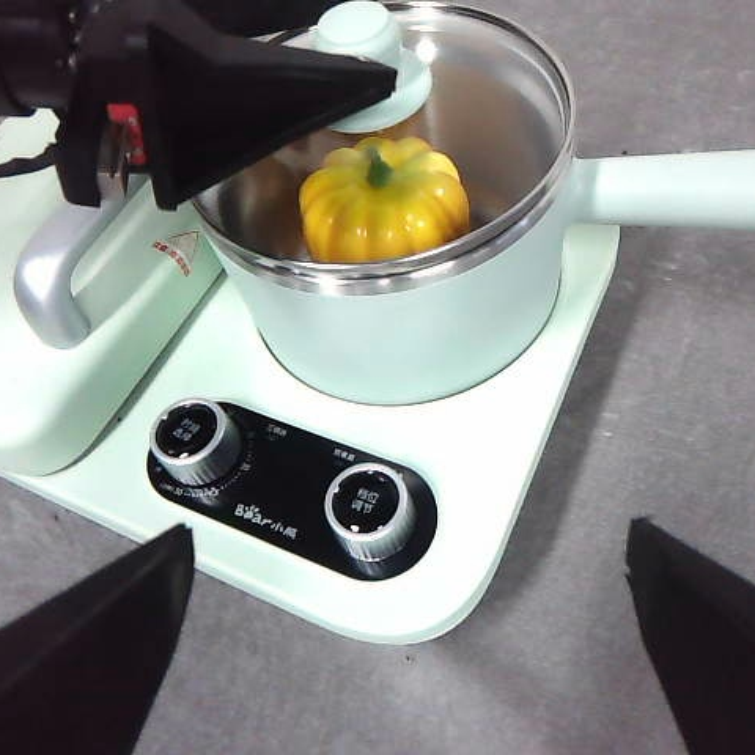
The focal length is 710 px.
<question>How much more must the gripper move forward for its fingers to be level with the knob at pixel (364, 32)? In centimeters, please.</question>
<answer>approximately 16.9 cm</answer>
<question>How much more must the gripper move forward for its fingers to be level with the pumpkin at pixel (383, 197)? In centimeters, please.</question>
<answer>approximately 21.9 cm</answer>
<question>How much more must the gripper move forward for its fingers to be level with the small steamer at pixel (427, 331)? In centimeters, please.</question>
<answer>approximately 15.5 cm</answer>
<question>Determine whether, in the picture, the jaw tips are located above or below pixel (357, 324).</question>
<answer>below</answer>
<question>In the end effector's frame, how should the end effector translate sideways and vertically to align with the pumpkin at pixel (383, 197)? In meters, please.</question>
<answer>0.011 m left; 0.032 m up</answer>
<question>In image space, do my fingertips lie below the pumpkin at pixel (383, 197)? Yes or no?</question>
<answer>yes</answer>
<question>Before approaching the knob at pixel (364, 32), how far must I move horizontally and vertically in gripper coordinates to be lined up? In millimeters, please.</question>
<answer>15 mm left; 94 mm up</answer>
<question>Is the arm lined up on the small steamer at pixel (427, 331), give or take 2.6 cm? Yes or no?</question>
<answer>yes</answer>
